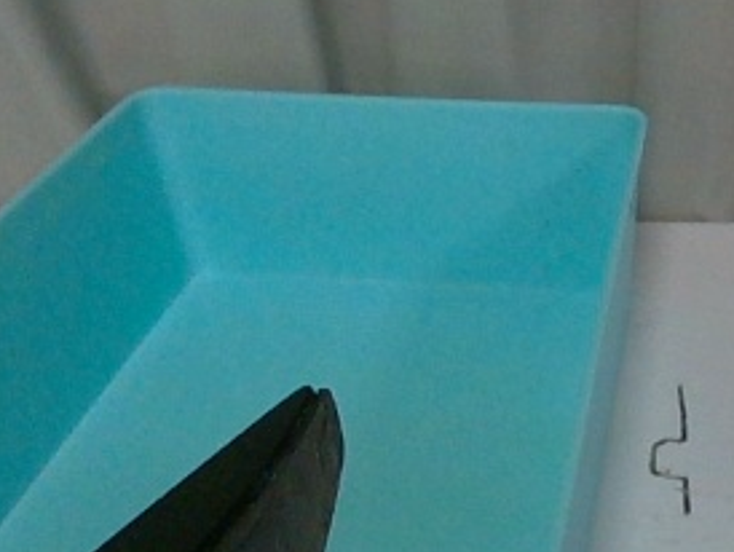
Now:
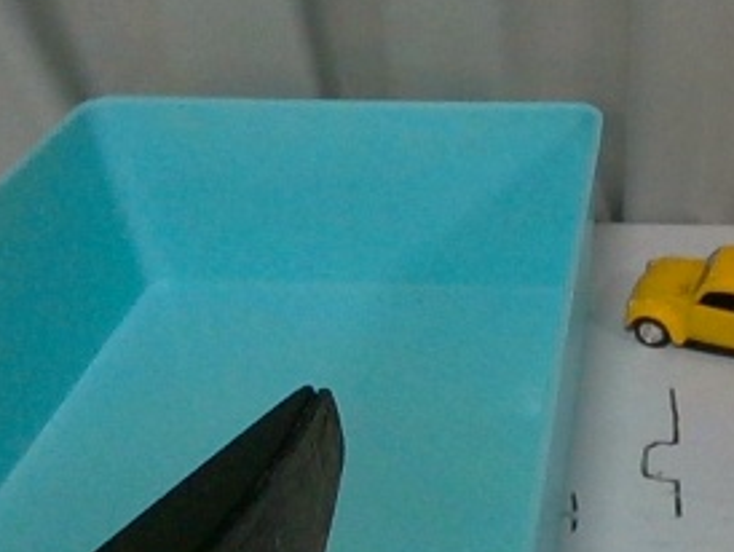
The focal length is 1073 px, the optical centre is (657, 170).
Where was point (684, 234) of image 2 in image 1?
[692, 232]
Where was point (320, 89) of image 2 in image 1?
[328, 85]
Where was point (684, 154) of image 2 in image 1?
[693, 152]
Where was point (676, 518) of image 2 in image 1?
[684, 515]
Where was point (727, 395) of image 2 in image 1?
out of view
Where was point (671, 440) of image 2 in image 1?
[679, 437]
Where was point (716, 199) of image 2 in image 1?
[724, 197]
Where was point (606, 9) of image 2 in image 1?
[617, 9]
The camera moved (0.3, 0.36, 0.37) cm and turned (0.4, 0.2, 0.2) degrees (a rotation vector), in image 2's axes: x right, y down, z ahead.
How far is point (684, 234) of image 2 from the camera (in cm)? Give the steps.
In image 1: (692, 232)
Lens distortion: small
With the camera's turn undone = (692, 232) rotated by (-0.4, -0.2, -0.2) degrees = (688, 239)
Shift in y = 239 - 234 = 5 px, too small to triangulate
Depth by eye ~ 58.2 cm
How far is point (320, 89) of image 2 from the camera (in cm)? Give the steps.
In image 1: (328, 85)
Lens distortion: small
With the camera's turn undone = (328, 85) rotated by (-0.4, -0.2, -0.2) degrees = (324, 94)
Shift in y = 94 - 89 = 5 px, too small to triangulate
Depth by eye ~ 54.4 cm
